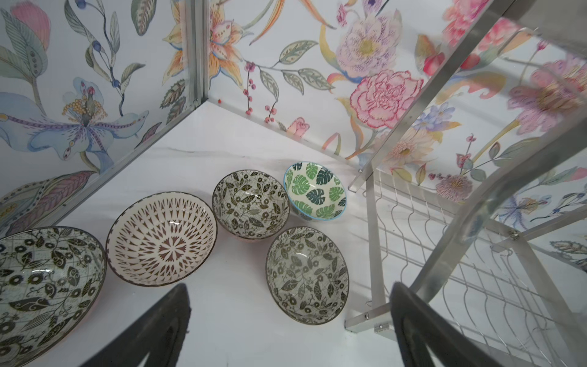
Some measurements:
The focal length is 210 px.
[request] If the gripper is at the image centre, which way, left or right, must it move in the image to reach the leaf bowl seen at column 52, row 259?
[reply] left
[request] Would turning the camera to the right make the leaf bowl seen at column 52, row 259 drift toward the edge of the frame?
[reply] yes
